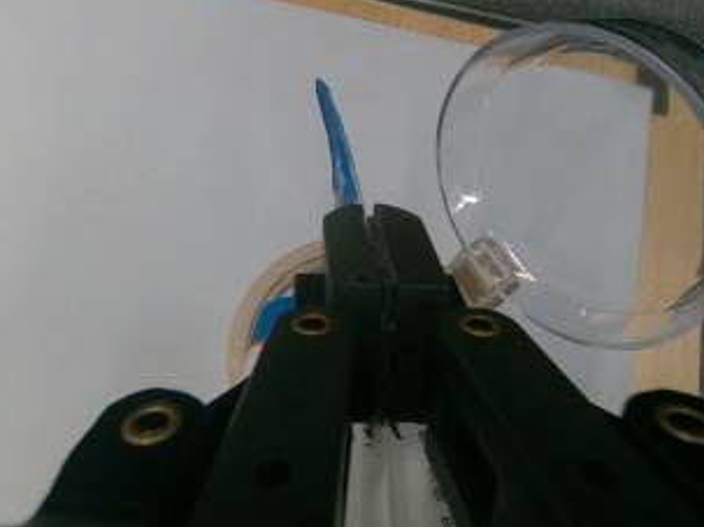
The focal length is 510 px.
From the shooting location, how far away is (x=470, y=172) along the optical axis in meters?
0.145

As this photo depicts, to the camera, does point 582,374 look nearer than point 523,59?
No

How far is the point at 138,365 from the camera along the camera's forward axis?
248mm

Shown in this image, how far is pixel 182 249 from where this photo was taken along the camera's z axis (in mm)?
270

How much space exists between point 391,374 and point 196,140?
0.802 feet

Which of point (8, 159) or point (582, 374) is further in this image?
point (8, 159)

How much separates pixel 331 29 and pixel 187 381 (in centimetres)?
23.7

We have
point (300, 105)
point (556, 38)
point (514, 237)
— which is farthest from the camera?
point (300, 105)

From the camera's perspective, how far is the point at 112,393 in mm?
242

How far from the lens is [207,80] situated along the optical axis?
0.310 meters

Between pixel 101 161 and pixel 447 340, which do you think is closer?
pixel 447 340

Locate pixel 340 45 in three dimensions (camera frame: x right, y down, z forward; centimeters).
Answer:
(-0.8, -14.1, 32.3)

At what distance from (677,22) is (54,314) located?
4.338 feet

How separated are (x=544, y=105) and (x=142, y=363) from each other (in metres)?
0.274

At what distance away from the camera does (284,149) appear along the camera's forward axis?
0.294m

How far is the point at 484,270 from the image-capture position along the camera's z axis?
15.7 centimetres

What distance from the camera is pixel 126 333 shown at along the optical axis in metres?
0.253

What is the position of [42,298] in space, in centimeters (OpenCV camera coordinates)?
(-16.2, 1.8, 25.7)

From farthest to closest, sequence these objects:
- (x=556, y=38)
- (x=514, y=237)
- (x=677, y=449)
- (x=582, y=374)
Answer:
1. (x=582, y=374)
2. (x=514, y=237)
3. (x=556, y=38)
4. (x=677, y=449)

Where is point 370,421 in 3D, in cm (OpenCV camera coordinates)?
(0.3, 2.9, 9.3)

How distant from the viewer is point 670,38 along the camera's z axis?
0.095m

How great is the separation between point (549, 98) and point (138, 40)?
0.263 m

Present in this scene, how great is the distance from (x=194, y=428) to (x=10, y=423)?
0.234 metres
